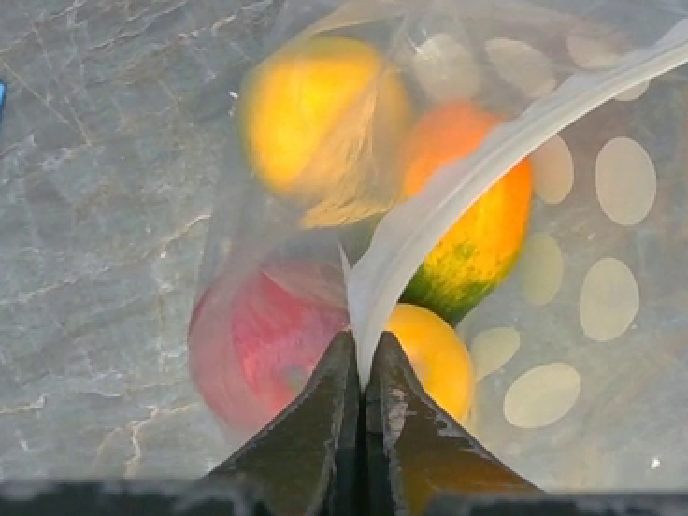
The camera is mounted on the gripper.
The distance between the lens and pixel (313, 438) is 9.1 cm.
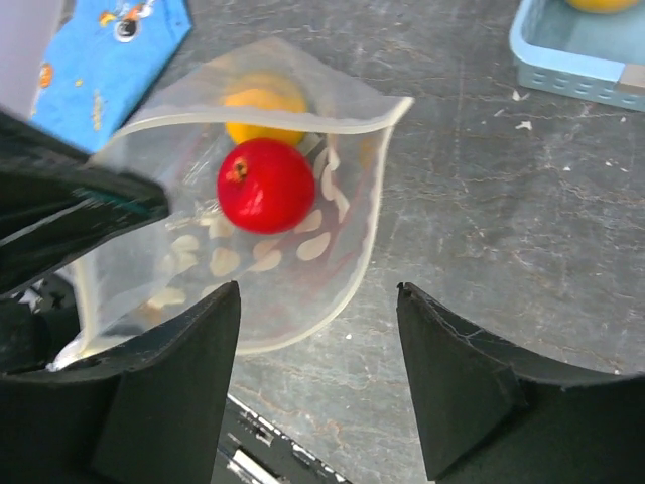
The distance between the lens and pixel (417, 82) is 34.1 cm.
